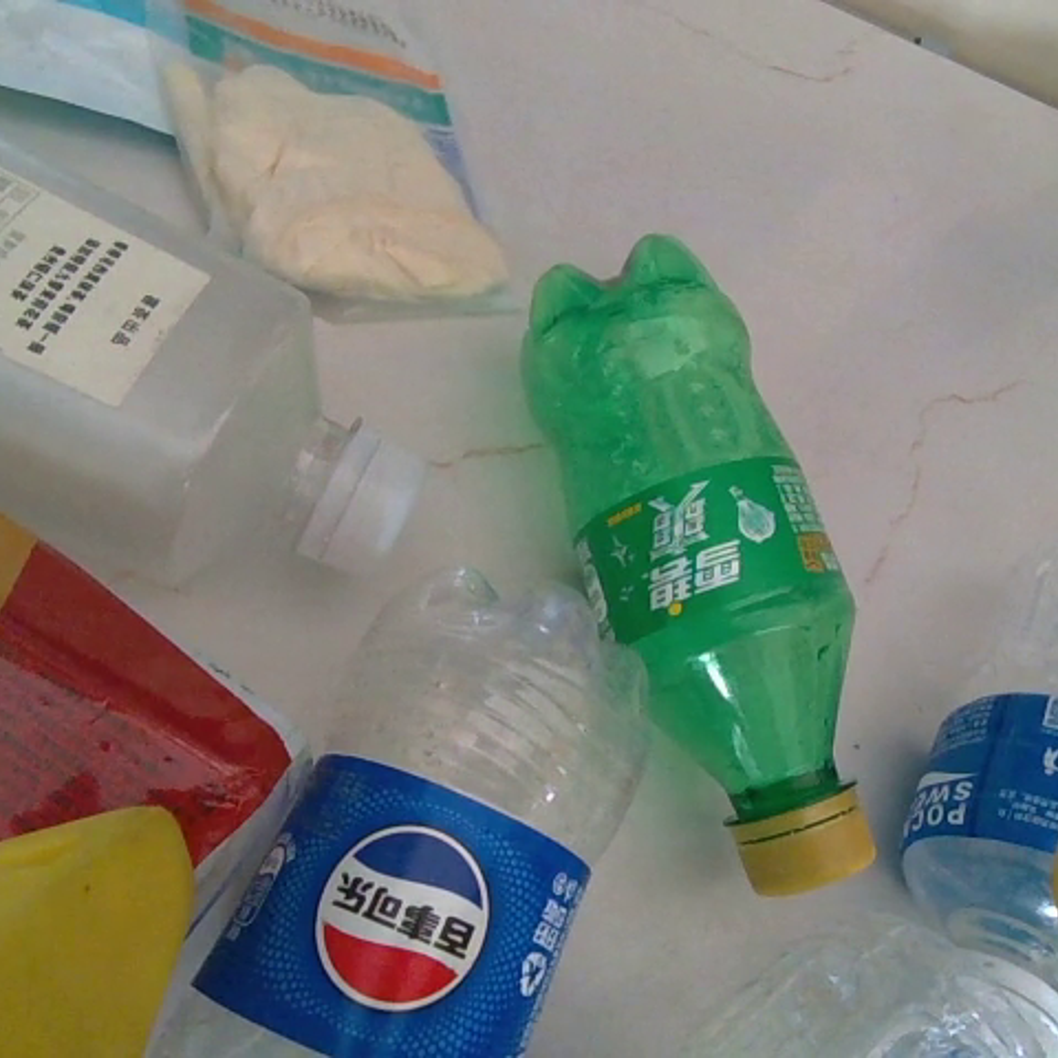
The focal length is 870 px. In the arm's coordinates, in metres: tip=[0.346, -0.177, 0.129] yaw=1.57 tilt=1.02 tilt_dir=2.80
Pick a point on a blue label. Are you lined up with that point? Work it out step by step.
Blue label: at (400, 924)
Going straight down, the gripper lands at: (459, 892)
Error right in the image ≈ -0.009 m
Error up in the image ≈ -0.004 m
Image right, in the arm's axes = (cos(yaw), sin(yaw)) = (cos(1.57), sin(1.57)) = (0.001, 1.000)
Image up, in the arm's axes = (-sin(yaw), cos(yaw)) = (-1.000, 0.001)
Move = error right × image right + error up × image up = -0.009 × (0.001, 1.000) + (-0.004) × (-1.000, 0.001) = (0.004, -0.009) m
Goal = tip + move = (0.346, -0.177) + (0.004, -0.009) = (0.350, -0.186) m
Distance to move = √(0.004² + (-0.009)²) = 0.010 m
Lined up (within 0.02 m)? 0.010 < 0.02, so yes
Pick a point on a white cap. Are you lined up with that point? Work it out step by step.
White cap: at (366, 501)
Going straight down, the gripper lands at: (459, 892)
Error right in the image ≈ -0.020 m
Error up in the image ≈ 0.074 m
Image right, in the arm's axes = (cos(yaw), sin(yaw)) = (cos(1.57), sin(1.57)) = (0.001, 1.000)
Image up, in the arm's axes = (-sin(yaw), cos(yaw)) = (-1.000, 0.001)
Move = error right × image right + error up × image up = -0.020 × (0.001, 1.000) + 0.074 × (-1.000, 0.001) = (-0.074, -0.020) m
Goal = tip + move = (0.346, -0.177) + (-0.074, -0.020) = (0.272, -0.197) m
Distance to move = √((-0.074)² + (-0.020)²) = 0.077 m
Lined up (within 0.02 m)? 0.077 ≥ 0.02, so no
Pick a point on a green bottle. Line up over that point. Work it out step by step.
Green bottle: at (708, 563)
Going straight down, the gripper lands at: (459, 892)
Error right in the image ≈ 0.051 m
Error up in the image ≈ 0.068 m
Image right, in the arm's axes = (cos(yaw), sin(yaw)) = (cos(1.57), sin(1.57)) = (0.001, 1.000)
Image up, in the arm's axes = (-sin(yaw), cos(yaw)) = (-1.000, 0.001)
Move = error right × image right + error up × image up = 0.051 × (0.001, 1.000) + 0.068 × (-1.000, 0.001) = (-0.068, 0.051) m
Goal = tip + move = (0.346, -0.177) + (-0.068, 0.051) = (0.278, -0.126) m
Distance to move = √((-0.068)² + 0.051²) = 0.085 m
Lined up to begin with (within 0.02 m)? 0.085 ≥ 0.02, so no
